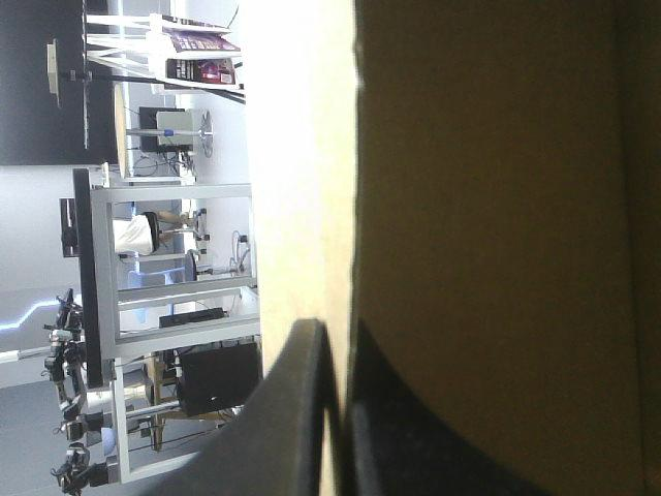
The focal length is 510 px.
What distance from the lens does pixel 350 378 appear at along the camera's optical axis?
0.294 ft

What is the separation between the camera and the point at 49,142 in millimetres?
4110

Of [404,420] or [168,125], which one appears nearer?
[404,420]

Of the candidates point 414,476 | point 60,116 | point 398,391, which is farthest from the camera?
point 60,116

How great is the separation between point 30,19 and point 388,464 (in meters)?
4.678

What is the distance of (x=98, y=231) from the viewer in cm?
130.8

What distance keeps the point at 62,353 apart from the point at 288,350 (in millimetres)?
1900

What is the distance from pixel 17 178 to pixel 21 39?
3.526 ft

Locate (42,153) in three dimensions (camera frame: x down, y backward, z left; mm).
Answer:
(-551, -4108, 2256)

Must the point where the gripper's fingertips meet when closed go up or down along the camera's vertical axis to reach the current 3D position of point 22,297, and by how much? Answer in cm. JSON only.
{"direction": "down", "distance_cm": 59.5}

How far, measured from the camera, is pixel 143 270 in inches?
186.57

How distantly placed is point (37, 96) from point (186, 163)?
140.4 cm

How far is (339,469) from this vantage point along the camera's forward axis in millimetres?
90

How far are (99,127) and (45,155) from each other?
0.462 metres

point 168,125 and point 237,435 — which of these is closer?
point 237,435

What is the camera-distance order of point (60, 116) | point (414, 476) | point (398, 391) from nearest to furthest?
1. point (414, 476)
2. point (398, 391)
3. point (60, 116)

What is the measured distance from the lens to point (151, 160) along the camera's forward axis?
483.3 cm

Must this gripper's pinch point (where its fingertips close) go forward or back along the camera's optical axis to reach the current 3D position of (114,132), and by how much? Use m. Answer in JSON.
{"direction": "forward", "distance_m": 4.191}

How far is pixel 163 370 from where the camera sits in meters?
2.993

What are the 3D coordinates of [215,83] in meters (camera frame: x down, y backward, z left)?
(-0.690, -2.533, 0.548)

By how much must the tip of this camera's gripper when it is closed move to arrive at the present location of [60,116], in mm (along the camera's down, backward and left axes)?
(-878, -3982, 2115)

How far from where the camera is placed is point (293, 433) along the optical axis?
7.3cm

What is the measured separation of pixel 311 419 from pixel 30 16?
466.3cm

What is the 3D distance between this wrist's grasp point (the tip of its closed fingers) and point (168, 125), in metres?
4.940

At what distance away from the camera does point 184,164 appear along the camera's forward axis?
503.4 cm

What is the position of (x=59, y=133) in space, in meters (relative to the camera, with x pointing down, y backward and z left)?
(-0.712, -4.132, 2.138)
